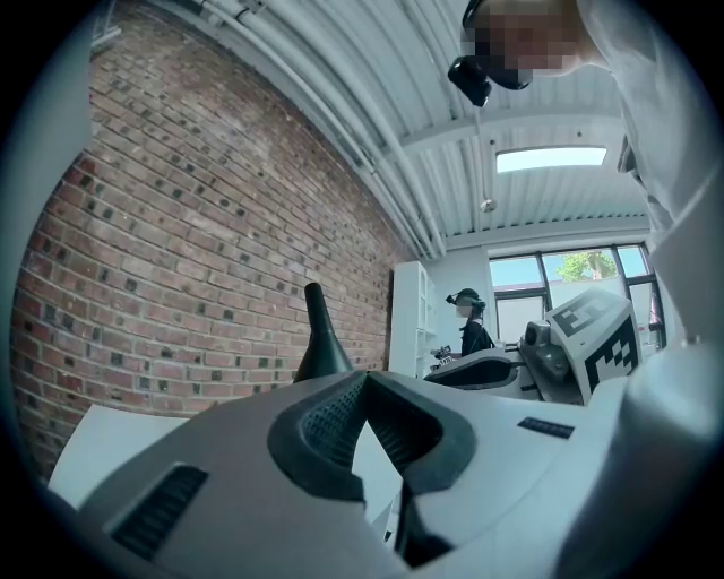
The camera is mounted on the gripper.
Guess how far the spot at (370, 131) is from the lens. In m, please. 1.244 metres
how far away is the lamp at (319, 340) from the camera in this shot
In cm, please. 31.2 centimetres
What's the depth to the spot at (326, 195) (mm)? 1052 millimetres
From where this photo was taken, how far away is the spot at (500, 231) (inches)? 88.1 inches
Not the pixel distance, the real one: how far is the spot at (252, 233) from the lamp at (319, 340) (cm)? 61.2 centimetres
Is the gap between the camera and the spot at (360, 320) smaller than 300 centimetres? Yes
